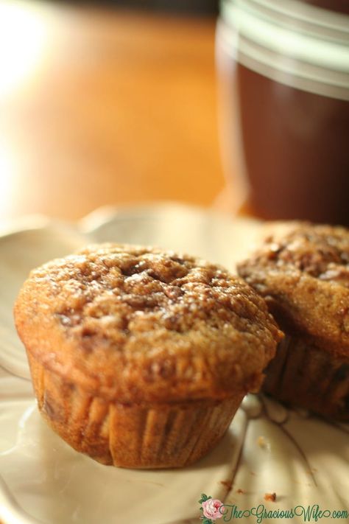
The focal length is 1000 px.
(1) Find the distance between the ridged muffin base near 131,424 and the camera.
Solution: 28.0 cm
(2) depth of the muffin near 140,352
Solution: 27.0 cm
(3) How much farther from the viewer is pixel 300,432 than pixel 148,402?
Solution: 4.5 cm
(4) Depth reading at pixel 304,335?
Solution: 31.8 cm
